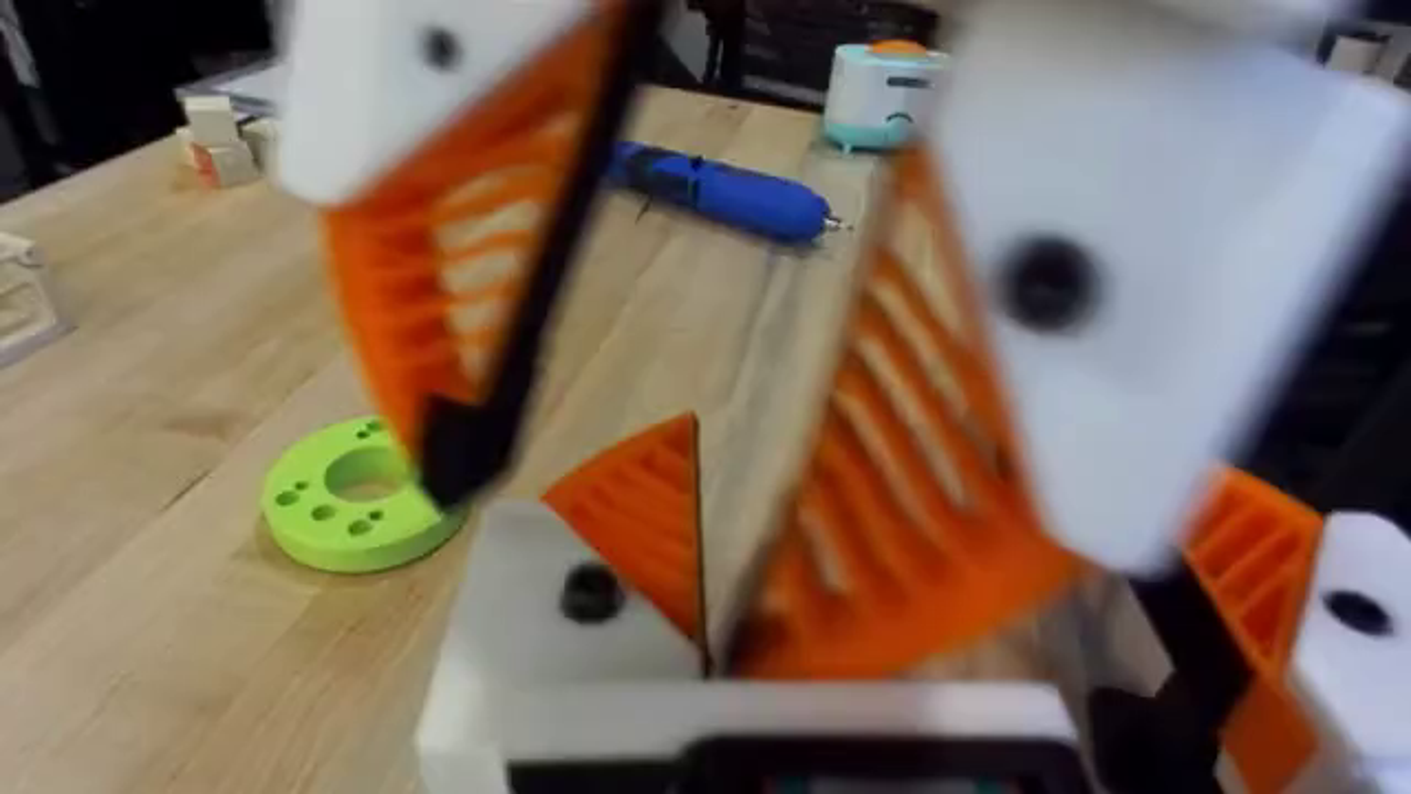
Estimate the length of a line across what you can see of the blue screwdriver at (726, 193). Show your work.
Physical span: about 4.3 cm
Edge pixels: (717, 221), (734, 169)
Span in pixels = sqrt((734 - 717)^2 + (221 - 169)^2) = 55 px
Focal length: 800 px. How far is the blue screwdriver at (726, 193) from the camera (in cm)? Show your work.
Distance = focal length * physical span / span in pixels = 800 * 4.3 / 55 = 62.5 cm
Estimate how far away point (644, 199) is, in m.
0.681
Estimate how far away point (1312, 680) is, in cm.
15.0
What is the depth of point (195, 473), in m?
0.381
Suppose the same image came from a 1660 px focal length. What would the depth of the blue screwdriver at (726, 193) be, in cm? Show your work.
Distance = focal length * physical span / span in pixels = 1660 * 4.3 / 55 = 129.8 cm
